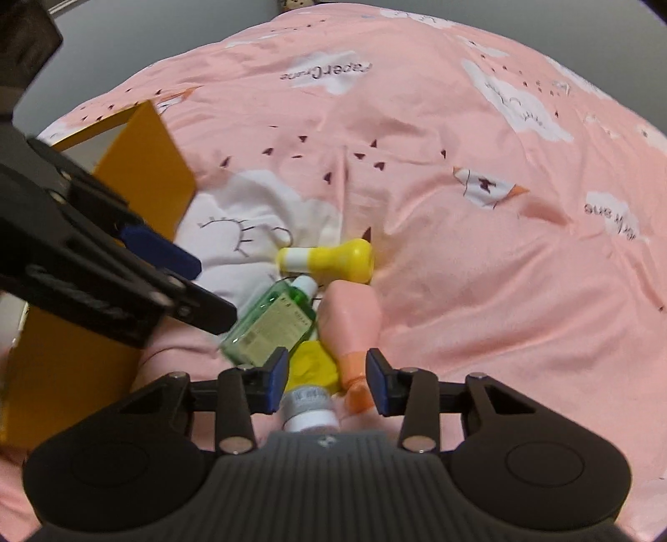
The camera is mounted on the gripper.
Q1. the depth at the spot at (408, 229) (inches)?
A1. Approximately 9.6in.

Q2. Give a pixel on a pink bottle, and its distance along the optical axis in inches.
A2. (354, 321), 8.6in

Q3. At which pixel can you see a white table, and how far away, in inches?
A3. No white table in view, so I can't say.

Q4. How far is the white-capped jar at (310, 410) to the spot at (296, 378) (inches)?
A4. About 1.5in.

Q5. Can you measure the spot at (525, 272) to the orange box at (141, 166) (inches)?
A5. About 12.2in.

